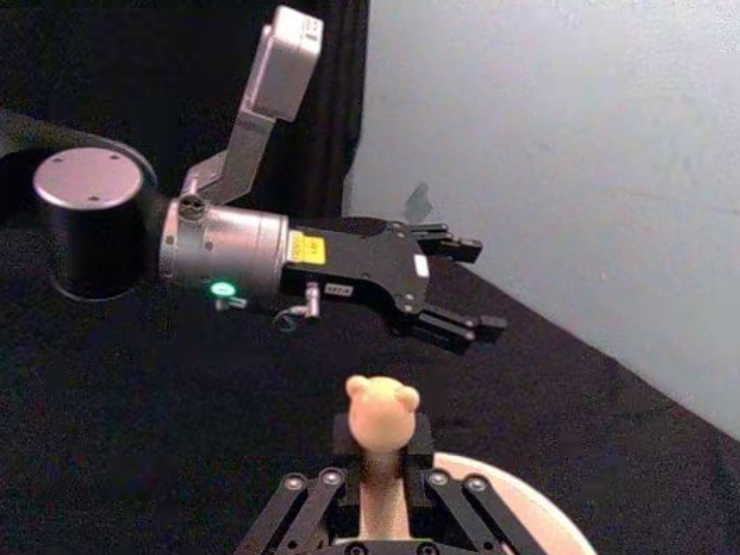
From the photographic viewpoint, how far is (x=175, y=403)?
42.0cm

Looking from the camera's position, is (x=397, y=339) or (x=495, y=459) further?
(x=397, y=339)

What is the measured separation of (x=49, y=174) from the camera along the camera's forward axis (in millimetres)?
302

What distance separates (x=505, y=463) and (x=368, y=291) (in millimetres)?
173

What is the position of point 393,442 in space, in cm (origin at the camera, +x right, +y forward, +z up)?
(0.6, 14.6, -4.3)

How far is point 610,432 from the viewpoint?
462 mm

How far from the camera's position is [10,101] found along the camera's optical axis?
0.767 metres

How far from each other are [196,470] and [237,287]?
12.7 cm

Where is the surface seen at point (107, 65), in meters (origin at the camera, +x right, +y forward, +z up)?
(-0.396, 0.802, 0.321)

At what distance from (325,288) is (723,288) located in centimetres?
35.5

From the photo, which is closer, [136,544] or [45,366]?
[136,544]

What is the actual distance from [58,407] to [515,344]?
420 mm

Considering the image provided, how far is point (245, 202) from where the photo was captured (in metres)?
0.972

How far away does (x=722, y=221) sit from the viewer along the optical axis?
47.4 cm

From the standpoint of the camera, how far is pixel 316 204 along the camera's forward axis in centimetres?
99.6

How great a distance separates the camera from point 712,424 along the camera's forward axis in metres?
0.500

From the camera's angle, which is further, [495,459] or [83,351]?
[83,351]

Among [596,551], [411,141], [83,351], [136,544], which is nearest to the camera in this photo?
[136,544]

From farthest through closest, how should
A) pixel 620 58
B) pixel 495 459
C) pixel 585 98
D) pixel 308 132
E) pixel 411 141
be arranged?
1. pixel 308 132
2. pixel 411 141
3. pixel 585 98
4. pixel 620 58
5. pixel 495 459

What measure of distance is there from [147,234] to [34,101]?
2.055ft

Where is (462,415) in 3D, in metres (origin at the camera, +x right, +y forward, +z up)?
(0.076, 0.460, -0.114)

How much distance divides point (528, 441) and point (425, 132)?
0.509 metres

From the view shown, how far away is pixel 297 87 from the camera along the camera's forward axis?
0.254m
